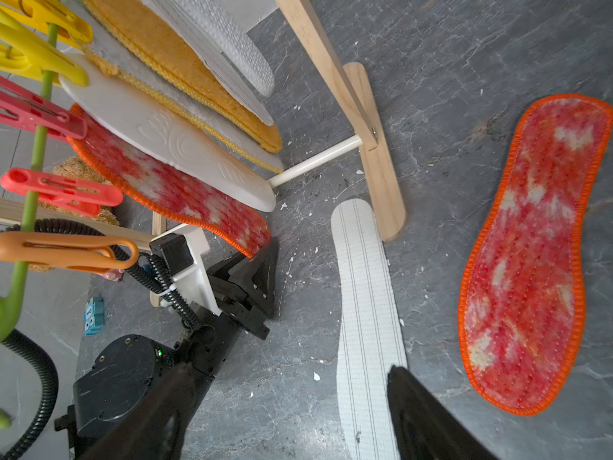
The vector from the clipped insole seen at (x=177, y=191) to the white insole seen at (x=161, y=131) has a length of 42mm.
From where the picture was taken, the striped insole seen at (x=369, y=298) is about 282mm away.
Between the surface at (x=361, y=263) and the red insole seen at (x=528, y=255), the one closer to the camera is the red insole seen at (x=528, y=255).
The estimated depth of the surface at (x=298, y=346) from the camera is 310mm.
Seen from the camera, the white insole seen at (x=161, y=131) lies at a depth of 185mm.
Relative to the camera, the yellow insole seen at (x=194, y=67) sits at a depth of 235mm.
